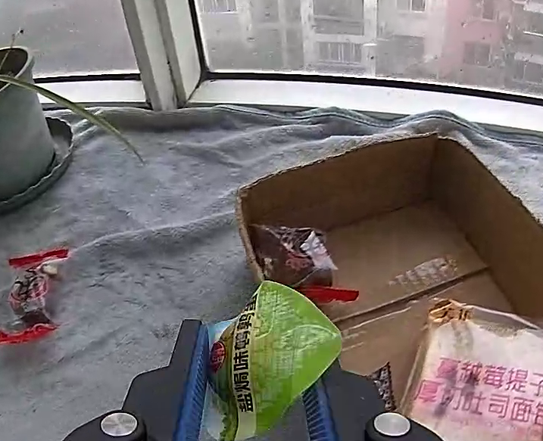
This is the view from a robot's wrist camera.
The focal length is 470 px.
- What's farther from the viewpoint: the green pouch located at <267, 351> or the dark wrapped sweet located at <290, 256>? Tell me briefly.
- The dark wrapped sweet, I'd say.
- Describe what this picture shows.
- A gripper holds a green snack packet beside an open cardboard box with packaged food in it, on a grey cloth by a window with a potted plant to the left.
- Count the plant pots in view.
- There is one plant pot.
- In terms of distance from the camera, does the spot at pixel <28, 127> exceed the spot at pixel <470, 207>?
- Yes
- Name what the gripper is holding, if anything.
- A green snack packet
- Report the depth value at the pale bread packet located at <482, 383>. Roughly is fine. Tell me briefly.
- Somewhere near 0.21 metres.
